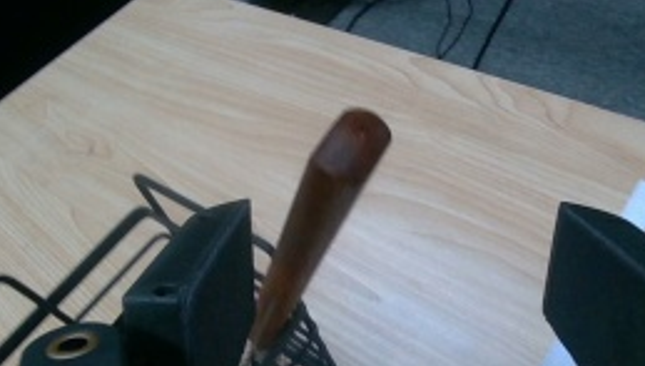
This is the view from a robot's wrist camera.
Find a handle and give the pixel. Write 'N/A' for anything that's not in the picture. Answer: column 320, row 222
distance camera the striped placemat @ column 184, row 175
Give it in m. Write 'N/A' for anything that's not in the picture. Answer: N/A
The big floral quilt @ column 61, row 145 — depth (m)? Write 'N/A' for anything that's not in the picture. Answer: N/A
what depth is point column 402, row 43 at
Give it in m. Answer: about 1.404 meters
